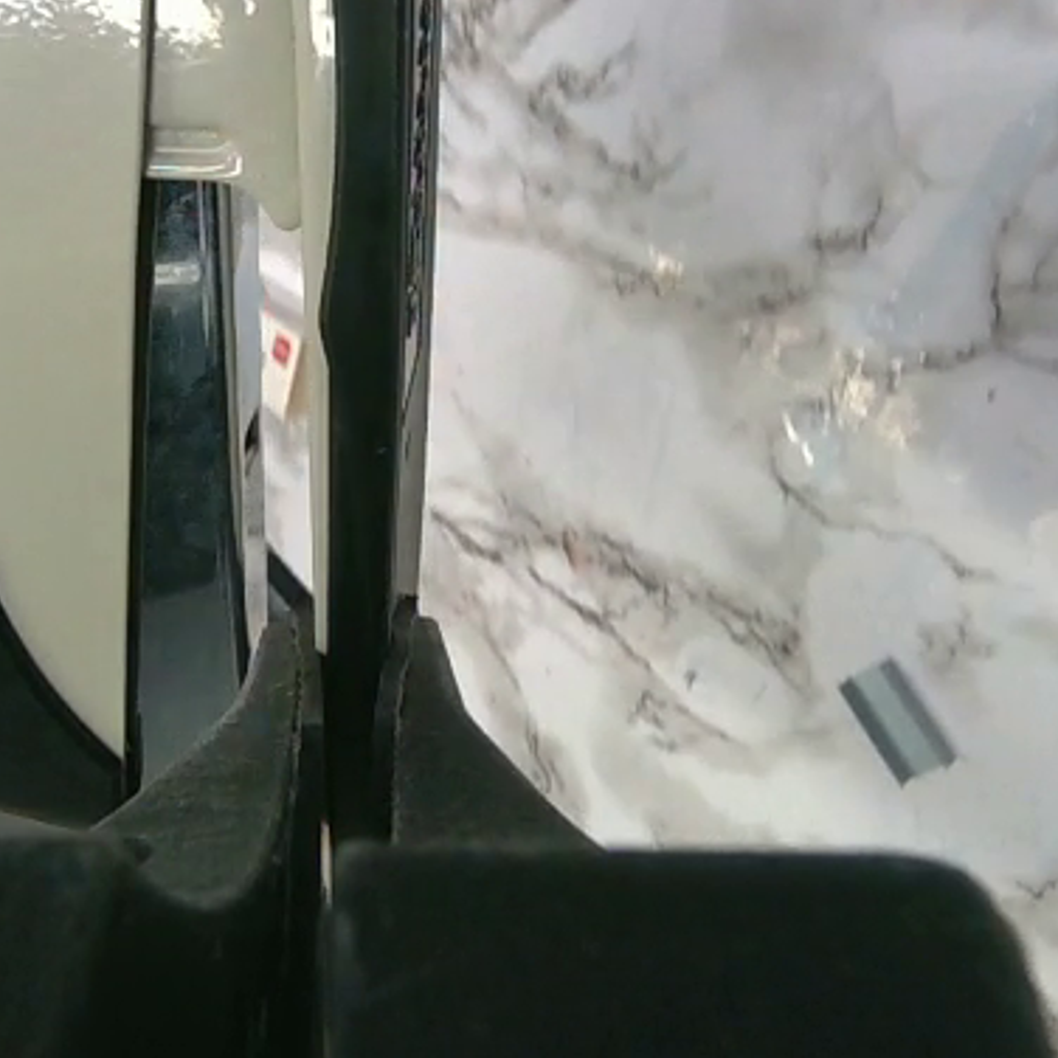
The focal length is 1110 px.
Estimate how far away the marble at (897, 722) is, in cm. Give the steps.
Physical size ~ 2.7 cm
Opposite edges: (864, 669), (929, 771)
Size in the image = sqrt((929 - 864)**2 + (771 - 669)**2) = 121 px
Distance = focal length * physical size / size in the image = 1110 * 2.7 / 121 = 24.8 cm
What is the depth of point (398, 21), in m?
0.087
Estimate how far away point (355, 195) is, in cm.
9.4
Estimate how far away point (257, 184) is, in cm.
10.0
